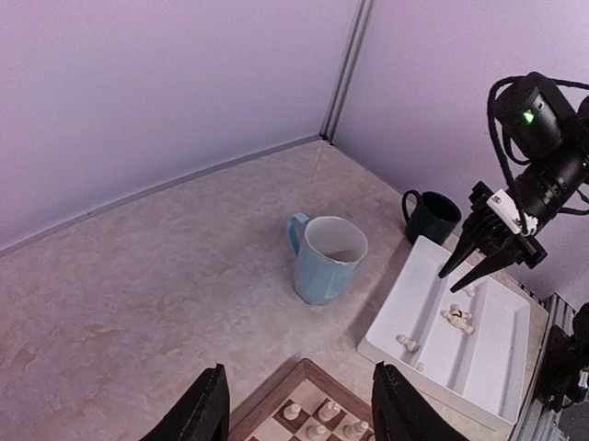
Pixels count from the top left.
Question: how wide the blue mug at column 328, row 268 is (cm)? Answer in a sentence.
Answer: To grasp the blue mug at column 328, row 268, the gripper must open about 8.4 centimeters.

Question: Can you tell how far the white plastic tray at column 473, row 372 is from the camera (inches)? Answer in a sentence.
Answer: Along the camera's viewing axis, the white plastic tray at column 473, row 372 is 16.0 inches out.

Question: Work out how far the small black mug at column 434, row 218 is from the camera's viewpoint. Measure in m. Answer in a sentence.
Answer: Looking through the camera, the small black mug at column 434, row 218 is about 0.541 meters away.

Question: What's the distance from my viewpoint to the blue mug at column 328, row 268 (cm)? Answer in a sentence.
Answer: The estimated depth of the blue mug at column 328, row 268 from the camera is 38.3 centimeters.

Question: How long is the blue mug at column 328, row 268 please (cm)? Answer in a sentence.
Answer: The real-world length of the blue mug at column 328, row 268 comes to approximately 11.8 centimeters.

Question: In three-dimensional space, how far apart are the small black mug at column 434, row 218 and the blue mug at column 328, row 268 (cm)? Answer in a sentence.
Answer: The direct distance between the small black mug at column 434, row 218 and the blue mug at column 328, row 268 works out to 26.8 centimeters.

